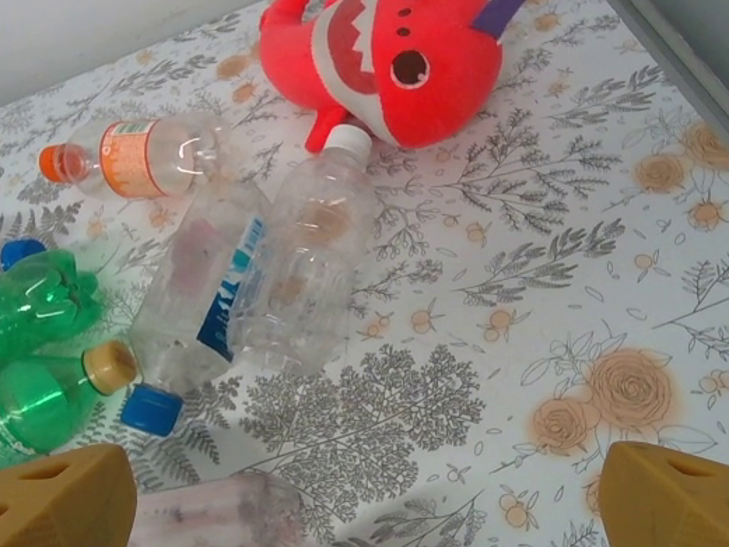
To stack the blue-capped bottle seen at x=181, y=326 on top of the red plush toy, which way across the picture must the blue-capped bottle seen at x=181, y=326 be moved, left or right?
Answer:
Right
Suppose I rotate this shot 90° clockwise to make it portrait. Will the white-capped bottle seen at x=286, y=326 sit higher or lower in the frame than the blue cap seen at x=153, y=410?
Answer:
Lower
If the blue cap seen at x=153, y=410 were shoved to the left across the picture, would it head toward the edge or the middle?
Answer:
The edge
Scanning the photo bottom row first and moving up, which gets encountered later, the red plush toy or the blue cap seen at x=153, y=410?
Answer:
The red plush toy
To correct an aim that landed on the blue-capped bottle seen at x=181, y=326 when the red plush toy was the target, which way in the image should it move, left or right?
Answer:
Right
